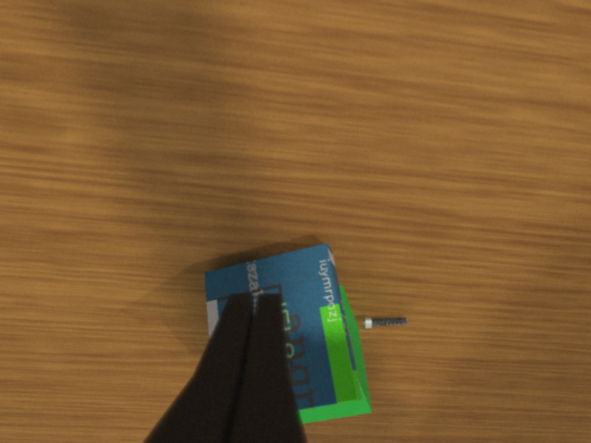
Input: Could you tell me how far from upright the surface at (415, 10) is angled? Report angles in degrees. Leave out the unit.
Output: 90
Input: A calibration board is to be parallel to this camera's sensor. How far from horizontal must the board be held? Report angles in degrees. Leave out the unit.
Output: 40
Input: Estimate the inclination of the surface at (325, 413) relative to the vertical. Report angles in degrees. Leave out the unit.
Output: 90
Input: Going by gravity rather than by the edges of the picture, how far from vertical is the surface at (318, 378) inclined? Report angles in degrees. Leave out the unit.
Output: 28
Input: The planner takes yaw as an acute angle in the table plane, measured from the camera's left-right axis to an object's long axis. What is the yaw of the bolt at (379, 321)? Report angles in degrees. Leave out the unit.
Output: 2
